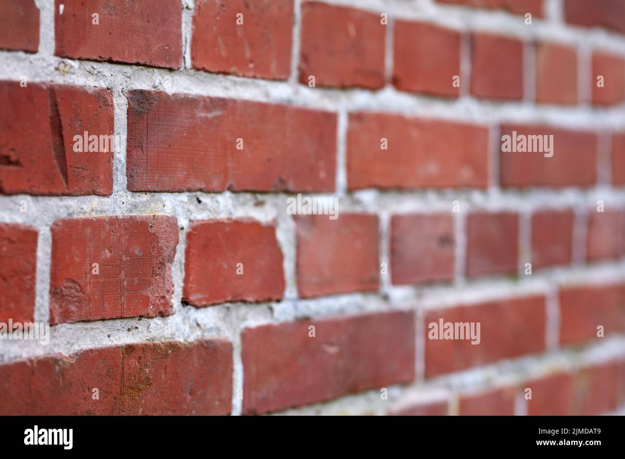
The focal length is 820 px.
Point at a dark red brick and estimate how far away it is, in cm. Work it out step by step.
Position in the image: (212, 144)
Edge pixels: (128, 139), (334, 152)
Size in pixels = √((334 - 128)² + (152 - 139)²) = 206 px
Actual size ≈ 15.5 cm
Depth = focal length × actual size / size in pixels = 820 × 15.5 / 206 = 61.7 cm
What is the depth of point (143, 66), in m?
0.587
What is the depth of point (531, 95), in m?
0.786
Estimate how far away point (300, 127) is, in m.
0.651
